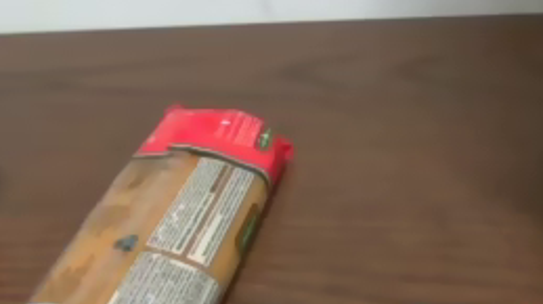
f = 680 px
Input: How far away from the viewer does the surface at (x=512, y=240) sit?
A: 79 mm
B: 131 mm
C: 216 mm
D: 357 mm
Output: D
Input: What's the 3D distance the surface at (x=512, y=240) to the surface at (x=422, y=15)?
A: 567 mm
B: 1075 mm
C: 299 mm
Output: C
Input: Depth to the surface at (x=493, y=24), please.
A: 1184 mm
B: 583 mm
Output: B
